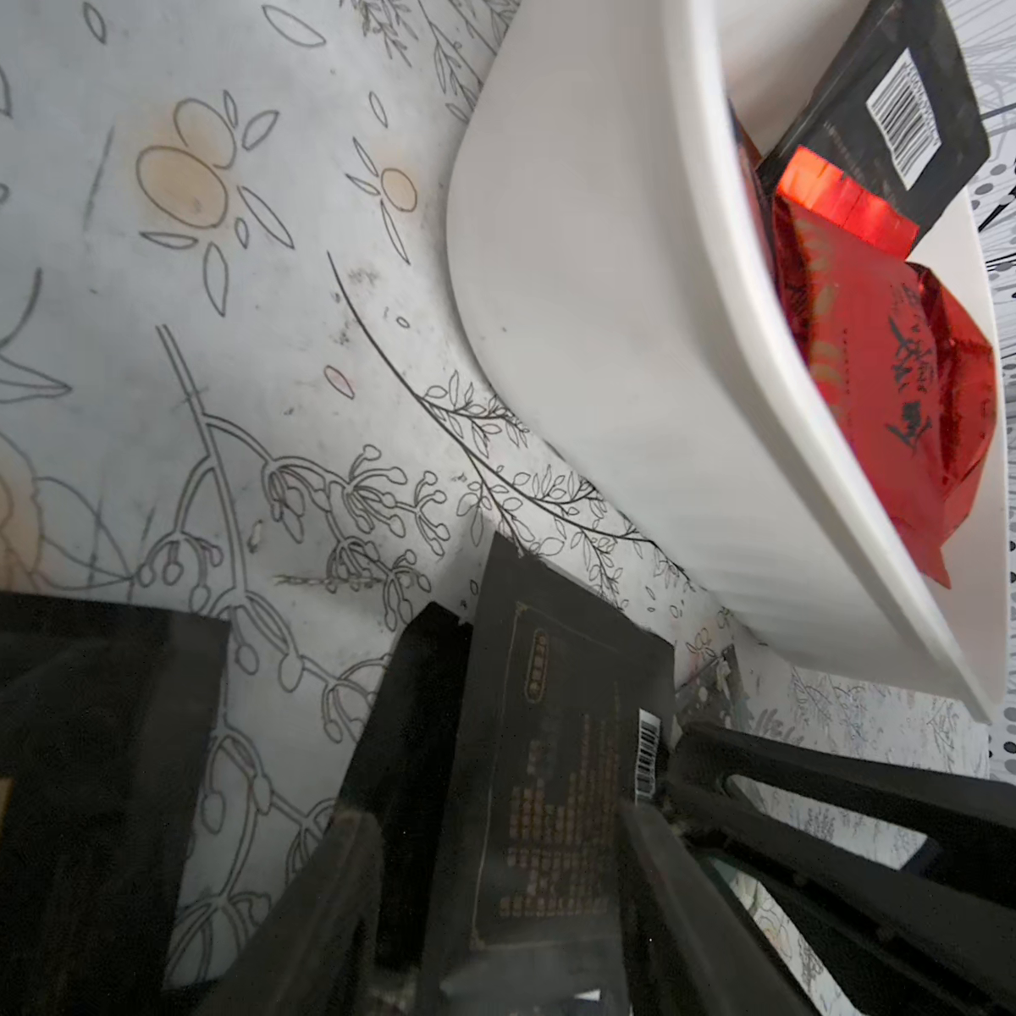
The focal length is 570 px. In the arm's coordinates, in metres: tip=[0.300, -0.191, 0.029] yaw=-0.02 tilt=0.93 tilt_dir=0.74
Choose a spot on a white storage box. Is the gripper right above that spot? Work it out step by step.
White storage box: at (589, 352)
Where the gripper would land: (443, 815)
Offset right in the image ~ 0.008 m
Offset up in the image ~ 0.075 m
Image right, in the arm's axes = (cos(yaw), sin(yaw)) = (cos(-0.02), sin(-0.02)) = (1.000, -0.020)
Image up, in the arm's axes = (-sin(yaw), cos(yaw)) = (0.020, 1.000)
Move = offset right * image right + offset up * image up = 0.008 * (1.000, -0.020) + 0.075 * (0.020, 1.000) = (0.009, 0.075) m
New position = tip + move = (0.300, -0.191) + (0.009, 0.075) = (0.309, -0.116) m
Distance to move = sqrt(0.009**2 + 0.075**2) = 0.076 m
Lined up (within 0.02 m)? 0.076 >= 0.02, so no
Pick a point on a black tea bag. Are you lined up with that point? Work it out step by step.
Black tea bag: at (554, 775)
Where the gripper would land: (443, 815)
Offset right in the image ~ 0.027 m
Offset up in the image ~ 0.002 m
Image right, in the arm's axes = (cos(yaw), sin(yaw)) = (cos(-0.02), sin(-0.02)) = (1.000, -0.020)
Image up, in the arm's axes = (-sin(yaw), cos(yaw)) = (0.020, 1.000)
Move = offset right * image right + offset up * image up = 0.027 * (1.000, -0.020) + 0.002 * (0.020, 1.000) = (0.027, 0.001) m
New position = tip + move = (0.300, -0.191) + (0.027, 0.001) = (0.327, -0.190) m
Distance to move = sqrt(0.027**2 + 0.001**2) = 0.027 m
Lined up (within 0.02 m)? 0.027 >= 0.02, so no
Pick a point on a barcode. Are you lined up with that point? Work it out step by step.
Barcode: at (897, 96)
Where the gripper would land: (443, 815)
Offset right in the image ~ 0.123 m
Offset up in the image ~ 0.170 m
Image right, in the arm's axes = (cos(yaw), sin(yaw)) = (cos(-0.02), sin(-0.02)) = (1.000, -0.020)
Image up, in the arm's axes = (-sin(yaw), cos(yaw)) = (0.020, 1.000)
Move = offset right * image right + offset up * image up = 0.123 * (1.000, -0.020) + 0.170 * (0.020, 1.000) = (0.126, 0.168) m
New position = tip + move = (0.300, -0.191) + (0.126, 0.168) = (0.426, -0.023) m
Distance to move = sqrt(0.126**2 + 0.168**2) = 0.210 m
Lined up (within 0.02 m)? 0.210 >= 0.02, so no
